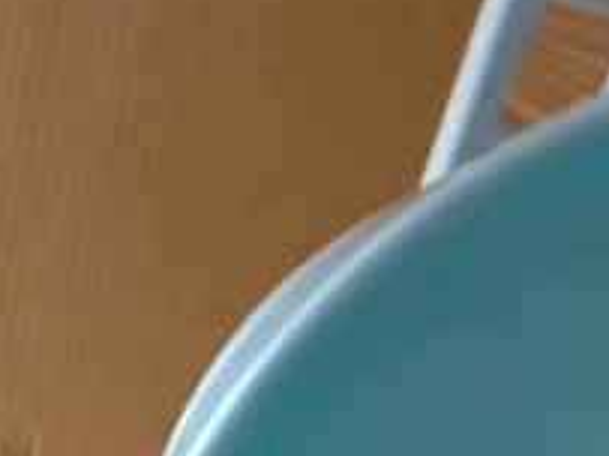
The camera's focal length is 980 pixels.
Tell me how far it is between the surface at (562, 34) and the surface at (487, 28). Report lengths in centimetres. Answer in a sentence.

The surface at (562, 34) and the surface at (487, 28) are 2.0 centimetres apart.

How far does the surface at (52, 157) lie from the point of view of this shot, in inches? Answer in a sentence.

The z-distance from the camera to the surface at (52, 157) is 17.6 inches.

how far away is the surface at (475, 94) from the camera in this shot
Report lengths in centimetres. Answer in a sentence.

Looking through the camera, the surface at (475, 94) is about 27.1 centimetres away.

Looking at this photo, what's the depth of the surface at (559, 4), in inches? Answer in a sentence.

Seen from the camera, the surface at (559, 4) lies at a depth of 10.7 inches.

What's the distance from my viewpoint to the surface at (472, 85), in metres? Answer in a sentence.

The surface at (472, 85) is at a depth of 0.271 metres.

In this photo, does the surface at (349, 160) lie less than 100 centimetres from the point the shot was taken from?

Yes.

